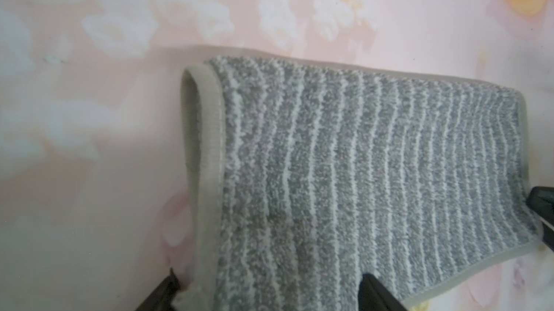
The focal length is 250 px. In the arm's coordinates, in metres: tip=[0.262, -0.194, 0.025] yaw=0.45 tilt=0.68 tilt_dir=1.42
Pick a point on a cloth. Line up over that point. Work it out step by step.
Cloth: pixel (353, 171)
Spot straight below the gripper: (262, 280)
Offset right in the picture ≈ 0.050 m
Offset up in the picture ≈ 0.041 m
Picture right, in the arm's axes = (cos(yaw), sin(yaw)) = (cos(0.45), sin(0.45)) = (0.900, 0.435)
Picture up, in the arm's axes = (-sin(yaw), cos(yaw)) = (-0.435, 0.900)
Move = offset right × picture right + offset up × picture up = 0.050 × (0.900, 0.435) + 0.041 × (-0.435, 0.900) = (0.027, 0.059) m
Goal = tip + move = (0.262, -0.194) + (0.027, 0.059) = (0.289, -0.135) m
Distance to move = √(0.027² + 0.059²) = 0.065 m
Lined up to begin with (within 0.02 m)? 0.065 ≥ 0.02, so no
